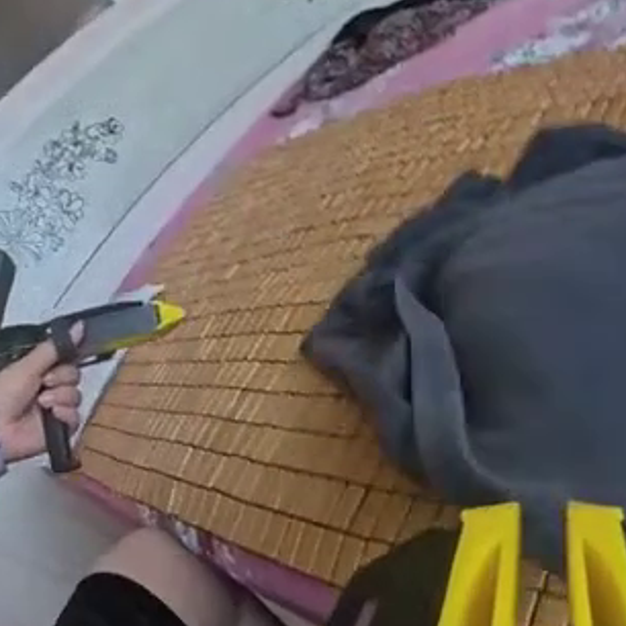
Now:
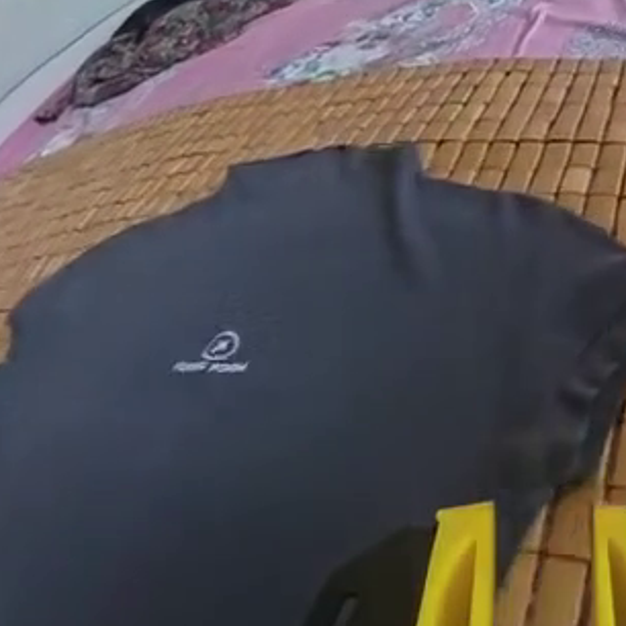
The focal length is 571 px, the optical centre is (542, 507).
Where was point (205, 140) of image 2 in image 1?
[453, 109]
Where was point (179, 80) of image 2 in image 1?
[408, 73]
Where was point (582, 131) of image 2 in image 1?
out of view
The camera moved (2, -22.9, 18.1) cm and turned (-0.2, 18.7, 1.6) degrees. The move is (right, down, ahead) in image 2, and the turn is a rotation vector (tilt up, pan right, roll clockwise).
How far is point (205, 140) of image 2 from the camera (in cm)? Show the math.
In image 1: (453, 109)
Lens distortion: too large to triangulate
Depth by eye ≈ 71.0 cm
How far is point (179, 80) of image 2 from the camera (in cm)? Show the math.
In image 1: (408, 73)
Lens distortion: too large to triangulate
Depth by eye ≈ 91.1 cm
